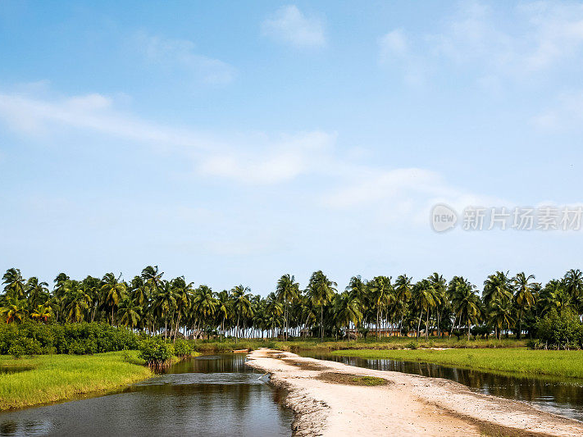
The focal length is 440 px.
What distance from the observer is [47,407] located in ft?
101

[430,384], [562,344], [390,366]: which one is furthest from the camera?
[562,344]

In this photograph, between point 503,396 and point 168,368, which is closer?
point 503,396

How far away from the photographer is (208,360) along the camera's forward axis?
79.3 m

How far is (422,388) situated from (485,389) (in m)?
5.38

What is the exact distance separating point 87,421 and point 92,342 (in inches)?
1939

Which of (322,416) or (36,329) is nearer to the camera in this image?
(322,416)

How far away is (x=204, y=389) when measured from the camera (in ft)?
134

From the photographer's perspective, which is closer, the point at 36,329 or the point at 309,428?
the point at 309,428

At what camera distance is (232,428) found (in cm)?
2513

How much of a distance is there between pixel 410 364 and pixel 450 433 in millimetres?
45958

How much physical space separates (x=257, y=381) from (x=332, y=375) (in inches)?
310

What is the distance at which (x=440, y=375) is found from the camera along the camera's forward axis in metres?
48.9

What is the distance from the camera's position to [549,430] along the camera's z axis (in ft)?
72.0

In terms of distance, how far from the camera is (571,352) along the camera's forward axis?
6606 cm

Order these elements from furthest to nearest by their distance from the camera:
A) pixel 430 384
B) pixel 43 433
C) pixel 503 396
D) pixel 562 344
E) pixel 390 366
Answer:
pixel 562 344, pixel 390 366, pixel 430 384, pixel 503 396, pixel 43 433

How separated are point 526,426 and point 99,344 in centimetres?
6692

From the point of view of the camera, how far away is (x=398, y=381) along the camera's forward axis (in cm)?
4234

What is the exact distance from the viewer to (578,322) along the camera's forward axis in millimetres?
76915

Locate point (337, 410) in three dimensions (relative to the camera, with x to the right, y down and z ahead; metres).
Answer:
(2.81, 11.77, 27.14)

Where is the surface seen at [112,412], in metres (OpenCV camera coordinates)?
(-11.88, 12.93, 29.25)

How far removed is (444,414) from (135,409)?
20.3 m

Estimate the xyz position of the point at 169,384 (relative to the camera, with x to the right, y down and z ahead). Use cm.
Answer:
(-1217, 1660, 4391)
